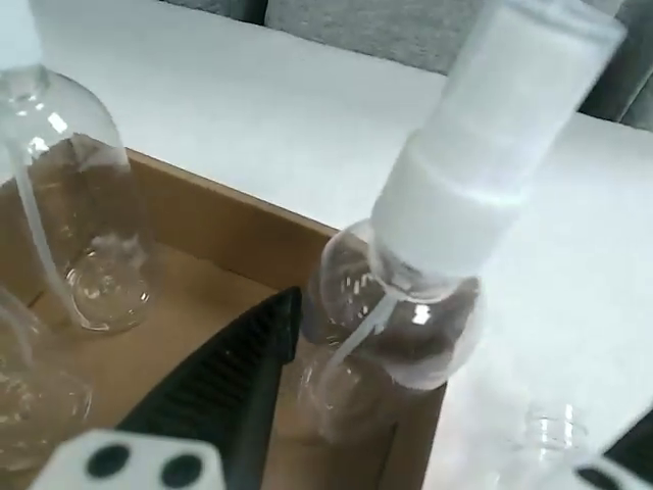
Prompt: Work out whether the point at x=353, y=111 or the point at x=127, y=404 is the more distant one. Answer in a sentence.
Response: I think the point at x=353, y=111.

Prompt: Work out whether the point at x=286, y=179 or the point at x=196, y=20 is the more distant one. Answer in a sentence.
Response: I think the point at x=196, y=20.

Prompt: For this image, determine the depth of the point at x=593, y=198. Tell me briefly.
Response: Roughly 28.0 centimetres.

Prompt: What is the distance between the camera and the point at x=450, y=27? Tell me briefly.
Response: Depth: 31.3 centimetres.

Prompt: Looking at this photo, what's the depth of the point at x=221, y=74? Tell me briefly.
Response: Approximately 31.0 centimetres.

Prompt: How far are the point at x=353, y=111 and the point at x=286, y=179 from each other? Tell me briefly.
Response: Estimated: 7.9 centimetres.

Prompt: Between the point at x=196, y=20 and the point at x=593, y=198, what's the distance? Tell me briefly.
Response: Roughly 30.1 centimetres.

